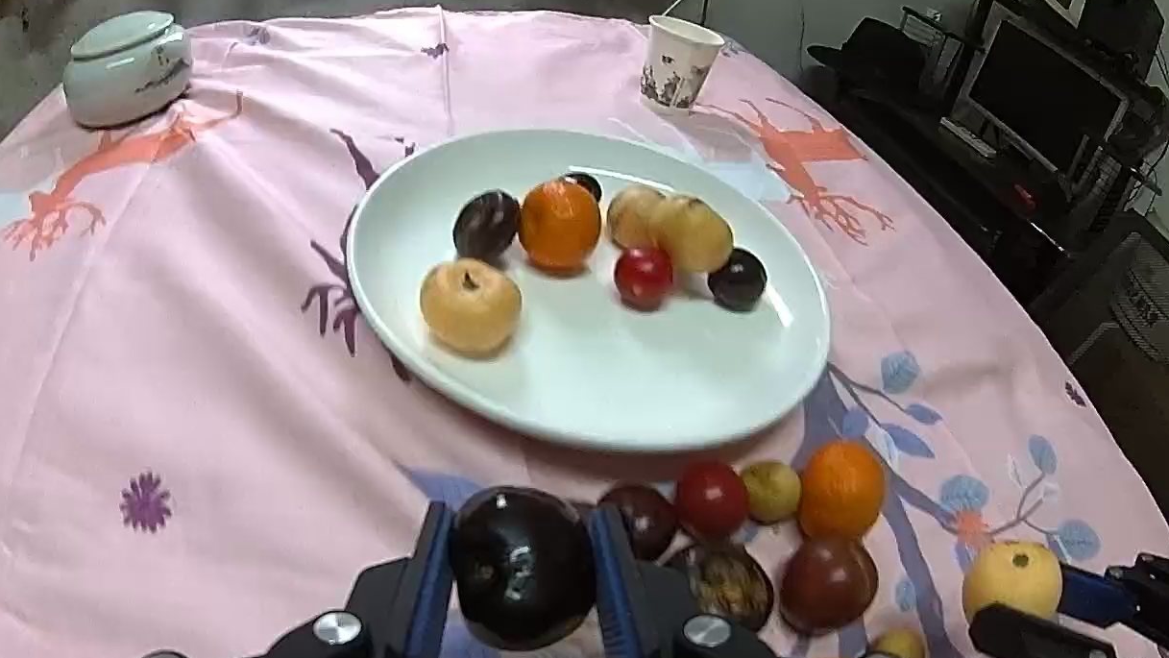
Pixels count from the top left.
Query: At a constant speed, which of the tan-orange round fruit at (842, 479) or the paper cup would the camera reach later if heading straight for it?
Result: The paper cup.
Query: In a horizontally flipped copy of this photo, which side of the tan-orange round fruit at (842, 479) would the small red fruit at (645, 271) be on: left or right?
Result: Right.
Query: If a tape measure were stretched from the tan-orange round fruit at (842, 479) to the small red fruit at (645, 271), which way would it unroll in the image, right or left?
Result: Left.
